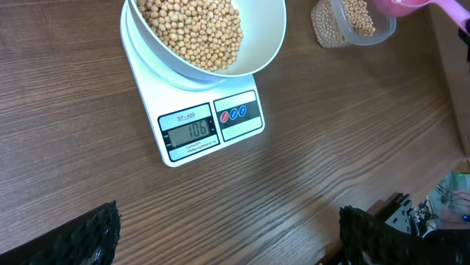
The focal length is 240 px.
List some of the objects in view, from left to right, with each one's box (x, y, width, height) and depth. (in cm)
white digital kitchen scale: [120, 3, 144, 164]; 28.5 cm
white bowl: [127, 0, 159, 81]; 28.5 cm
clear plastic container: [311, 0, 85, 48]; 39.7 cm

